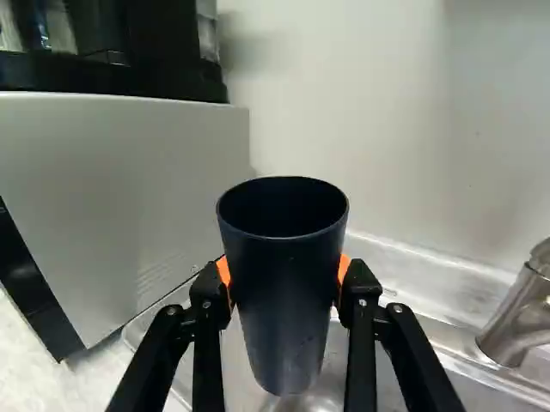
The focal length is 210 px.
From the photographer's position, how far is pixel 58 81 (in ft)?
0.637

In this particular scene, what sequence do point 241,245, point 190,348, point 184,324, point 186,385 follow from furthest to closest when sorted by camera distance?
point 190,348 → point 186,385 → point 184,324 → point 241,245

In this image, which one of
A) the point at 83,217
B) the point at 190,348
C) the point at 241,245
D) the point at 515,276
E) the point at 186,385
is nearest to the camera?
the point at 241,245

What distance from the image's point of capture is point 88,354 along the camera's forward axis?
277 mm

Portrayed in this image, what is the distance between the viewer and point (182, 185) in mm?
318

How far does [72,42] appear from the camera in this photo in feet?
0.839

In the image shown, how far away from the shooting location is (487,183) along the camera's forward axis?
12.42 inches

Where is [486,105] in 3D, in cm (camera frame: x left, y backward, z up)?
(-29.3, -28.6, 15.7)

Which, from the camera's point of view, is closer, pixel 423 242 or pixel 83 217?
pixel 83 217

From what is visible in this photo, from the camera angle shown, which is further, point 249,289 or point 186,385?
point 186,385

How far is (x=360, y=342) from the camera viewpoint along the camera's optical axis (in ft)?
0.329

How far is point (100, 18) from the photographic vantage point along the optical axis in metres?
0.220

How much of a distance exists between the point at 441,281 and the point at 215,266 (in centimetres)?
41.9

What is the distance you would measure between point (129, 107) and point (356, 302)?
30.0 cm

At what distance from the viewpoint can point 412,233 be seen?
15.55 inches

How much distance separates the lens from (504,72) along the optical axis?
0.867 feet

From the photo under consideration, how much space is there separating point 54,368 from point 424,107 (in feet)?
2.130

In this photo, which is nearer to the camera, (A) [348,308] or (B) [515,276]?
(A) [348,308]

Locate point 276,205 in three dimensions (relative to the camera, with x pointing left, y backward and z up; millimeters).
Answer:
(5, -154, 6)

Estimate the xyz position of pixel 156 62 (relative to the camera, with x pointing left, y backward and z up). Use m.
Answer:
(0.168, -0.269, 0.202)

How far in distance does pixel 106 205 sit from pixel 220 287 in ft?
0.691

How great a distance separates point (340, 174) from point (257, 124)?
0.227 metres

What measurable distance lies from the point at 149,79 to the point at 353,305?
1.144 feet
